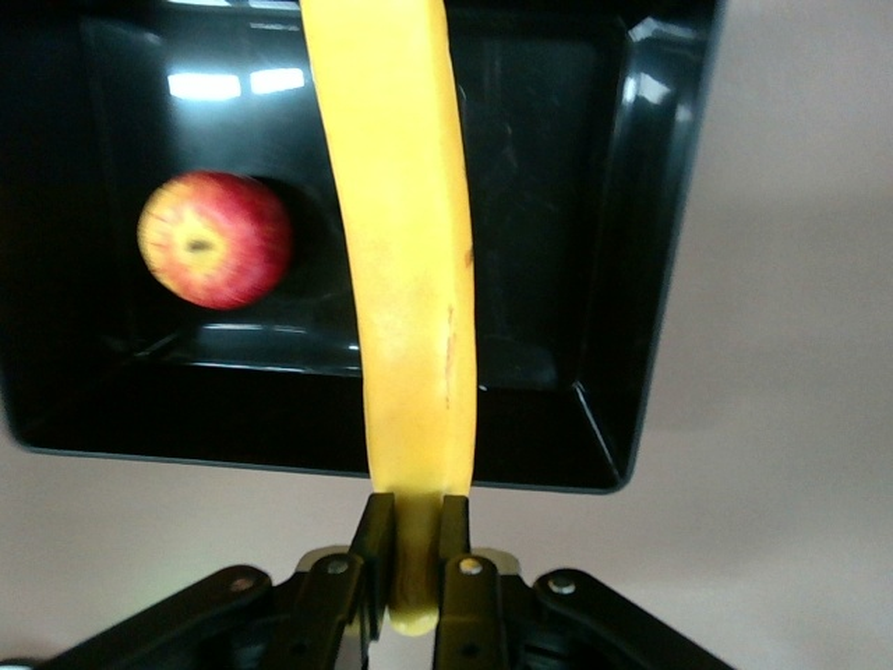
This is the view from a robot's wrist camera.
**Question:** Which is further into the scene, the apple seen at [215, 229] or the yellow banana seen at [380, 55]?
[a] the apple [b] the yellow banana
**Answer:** a

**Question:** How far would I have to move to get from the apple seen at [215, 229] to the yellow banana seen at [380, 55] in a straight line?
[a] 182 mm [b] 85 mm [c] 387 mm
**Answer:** a

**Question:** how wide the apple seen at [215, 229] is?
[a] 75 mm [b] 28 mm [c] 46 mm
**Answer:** a

